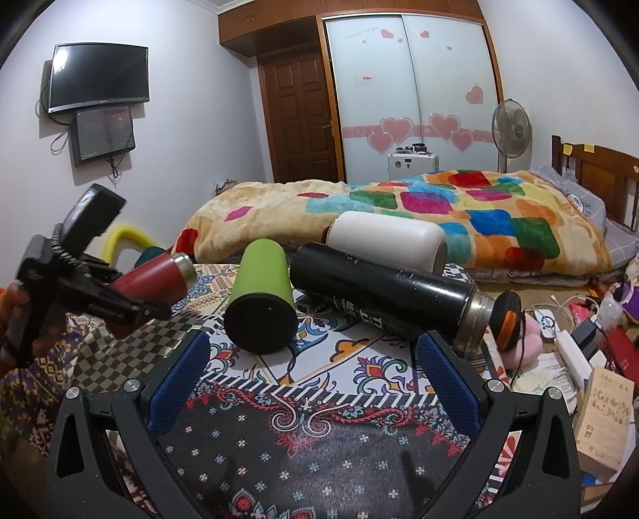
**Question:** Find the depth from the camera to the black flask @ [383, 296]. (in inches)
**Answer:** 7.7 inches

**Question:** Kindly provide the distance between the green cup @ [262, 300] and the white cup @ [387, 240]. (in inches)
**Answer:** 5.6 inches

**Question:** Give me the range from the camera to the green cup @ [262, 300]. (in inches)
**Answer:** 7.6 inches

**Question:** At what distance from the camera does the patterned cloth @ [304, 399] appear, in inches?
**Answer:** 6.5 inches

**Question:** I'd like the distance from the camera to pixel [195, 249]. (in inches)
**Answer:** 29.1 inches

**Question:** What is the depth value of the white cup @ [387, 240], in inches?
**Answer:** 9.8 inches

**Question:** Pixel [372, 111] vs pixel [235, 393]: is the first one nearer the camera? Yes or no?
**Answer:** no

